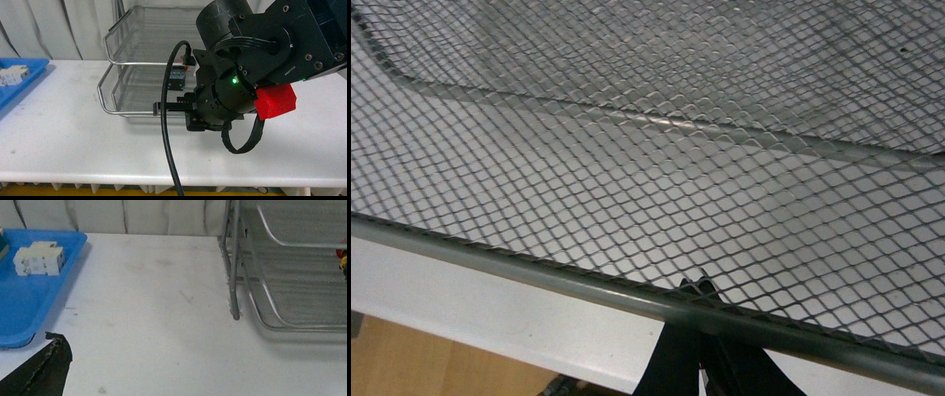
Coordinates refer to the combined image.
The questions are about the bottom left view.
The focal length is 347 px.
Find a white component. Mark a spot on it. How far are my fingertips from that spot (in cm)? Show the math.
Where the fingertips would meet: at (203, 342), depth: about 10.2 cm
White component: at (38, 258), depth: about 61.1 cm
Ahead = object depth - fingertip depth = 61.1 - 10.2 = 50.9 cm
Right of the fingertips: about -24.7 cm
Down from the fingertips: about -4.0 cm
Total distance = sqrt(ahead^2 + right^2 + down^2) = sqrt(50.9^2 + (-24.7)^2 + (-4.0)^2) = 56.7 cm
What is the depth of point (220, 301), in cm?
56.2
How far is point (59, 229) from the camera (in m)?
0.74
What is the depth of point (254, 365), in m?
0.44
